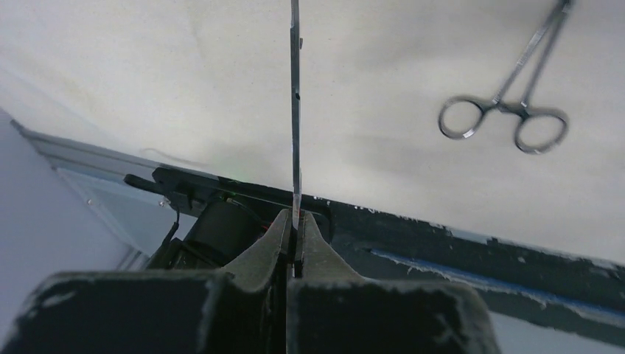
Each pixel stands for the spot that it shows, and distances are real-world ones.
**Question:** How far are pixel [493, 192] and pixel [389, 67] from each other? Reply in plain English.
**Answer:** The actual distance between pixel [493, 192] and pixel [389, 67] is close to 0.116 m.

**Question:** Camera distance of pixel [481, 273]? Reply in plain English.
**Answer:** The camera sees pixel [481, 273] at a depth of 0.288 m.

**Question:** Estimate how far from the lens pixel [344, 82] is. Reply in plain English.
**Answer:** Pixel [344, 82] lies at roughly 0.195 m from the camera.

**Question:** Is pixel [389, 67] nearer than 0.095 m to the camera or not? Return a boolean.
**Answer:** False

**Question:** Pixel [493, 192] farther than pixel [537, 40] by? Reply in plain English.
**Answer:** The depth gap between pixel [537, 40] and the farther pixel [493, 192] is 0.072 m.

